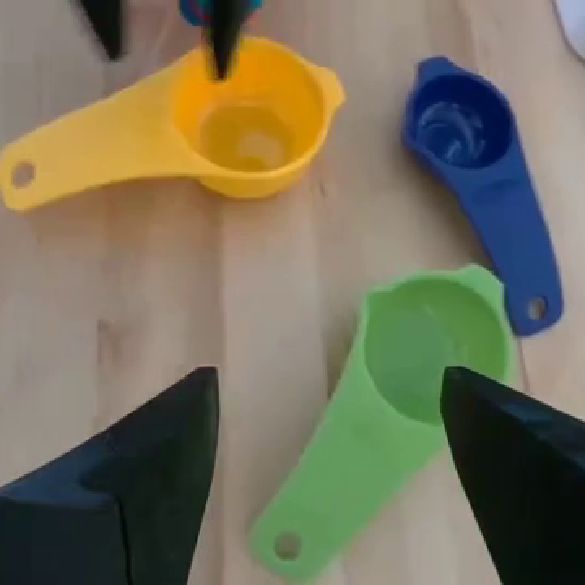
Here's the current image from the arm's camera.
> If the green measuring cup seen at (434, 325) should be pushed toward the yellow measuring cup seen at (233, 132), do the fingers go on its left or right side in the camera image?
right
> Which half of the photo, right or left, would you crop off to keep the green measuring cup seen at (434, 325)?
left
